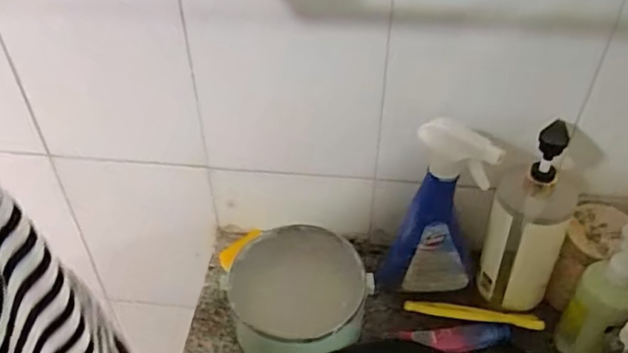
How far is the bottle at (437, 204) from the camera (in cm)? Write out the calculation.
Opposite edges: (459, 121), (403, 291)
True size ≈ 18.8 cm
Apparent size = √((459 − 403)² + (291 − 121)²) = 179 px
Focal length ≈ 580 px
Distance from the camera = focal length × true size / apparent size = 580 × 18.8 / 179 = 60.9 cm
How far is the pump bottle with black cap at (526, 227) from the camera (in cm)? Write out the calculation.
Opposite edges: (563, 120), (497, 308)
True size ≈ 21.4 cm
Apparent size = √((563 − 497)² + (308 − 120)²) = 199 px
Distance from the camera = focal length × true size / apparent size = 580 × 21.4 / 199 = 62.4 cm
